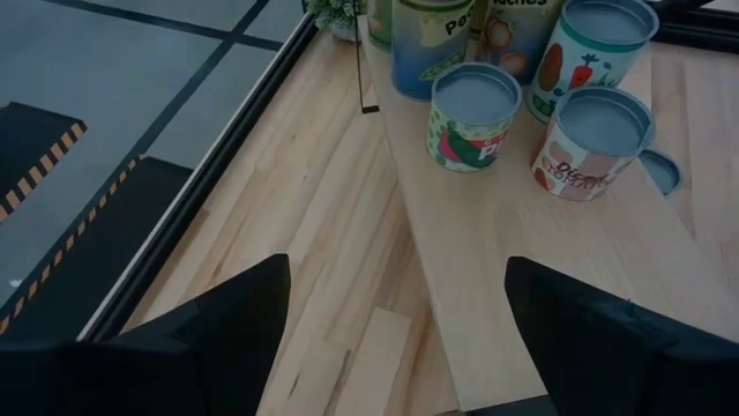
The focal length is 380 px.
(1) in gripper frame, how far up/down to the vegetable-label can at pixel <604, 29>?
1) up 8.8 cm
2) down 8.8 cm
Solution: 1) up 8.8 cm
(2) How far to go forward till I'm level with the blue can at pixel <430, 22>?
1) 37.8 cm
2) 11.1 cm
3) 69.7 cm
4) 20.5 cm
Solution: 4) 20.5 cm
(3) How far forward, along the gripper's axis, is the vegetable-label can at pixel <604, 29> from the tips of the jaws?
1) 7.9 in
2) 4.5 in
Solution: 1) 7.9 in
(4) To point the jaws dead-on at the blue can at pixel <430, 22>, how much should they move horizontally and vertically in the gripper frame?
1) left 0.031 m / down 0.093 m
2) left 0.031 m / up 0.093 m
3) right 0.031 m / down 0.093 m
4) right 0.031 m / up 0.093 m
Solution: 4) right 0.031 m / up 0.093 m
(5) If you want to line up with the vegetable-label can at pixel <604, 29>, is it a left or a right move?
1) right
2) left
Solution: 1) right
